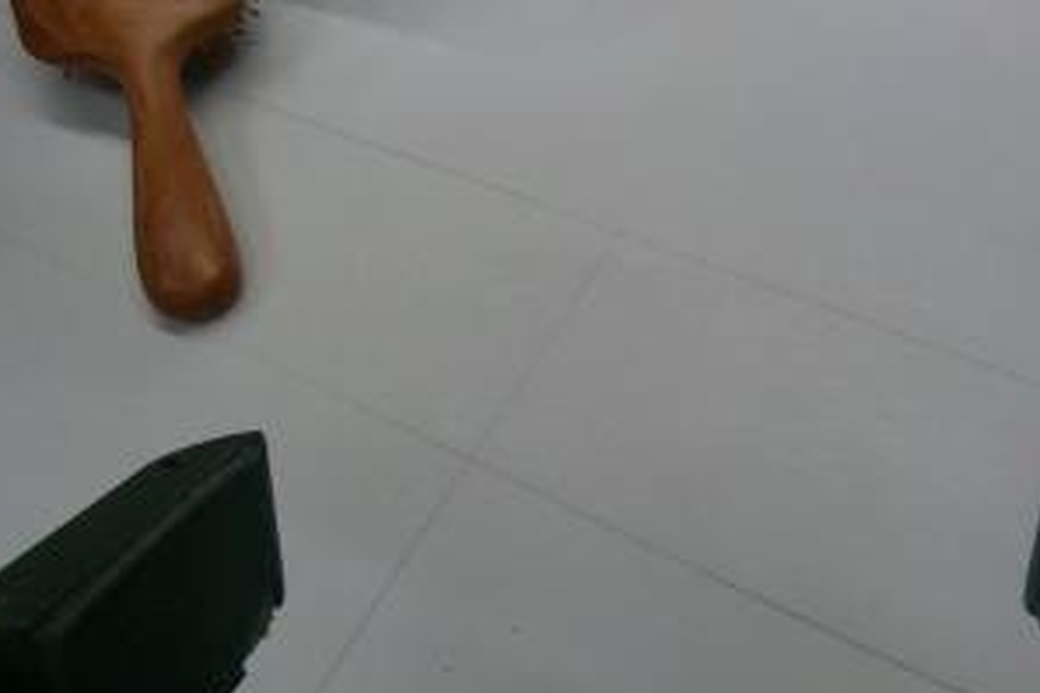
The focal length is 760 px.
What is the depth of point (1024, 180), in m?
0.25
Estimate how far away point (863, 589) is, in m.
0.19
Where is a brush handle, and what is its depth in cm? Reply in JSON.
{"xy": [180, 225], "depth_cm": 23.3}
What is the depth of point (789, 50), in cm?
28.9
